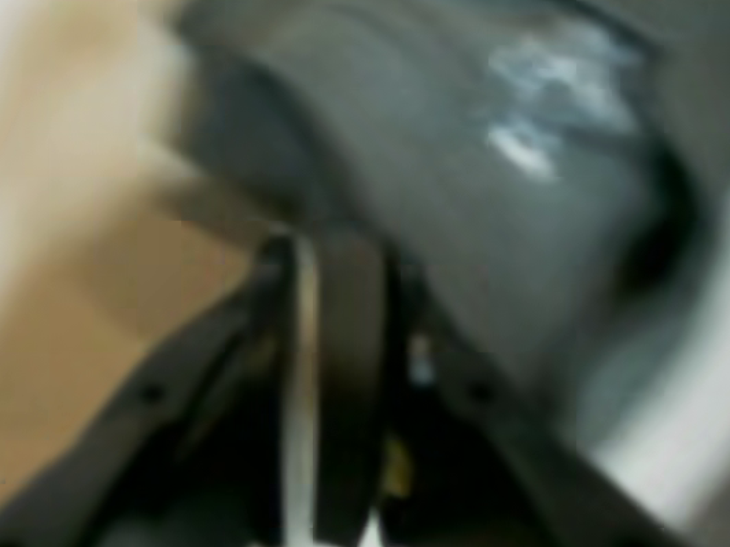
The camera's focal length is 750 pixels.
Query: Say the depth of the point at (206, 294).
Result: About 174 mm.
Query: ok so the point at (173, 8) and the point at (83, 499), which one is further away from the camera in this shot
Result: The point at (173, 8).
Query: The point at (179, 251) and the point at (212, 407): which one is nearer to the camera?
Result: The point at (212, 407).
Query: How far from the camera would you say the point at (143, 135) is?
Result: About 160 mm.
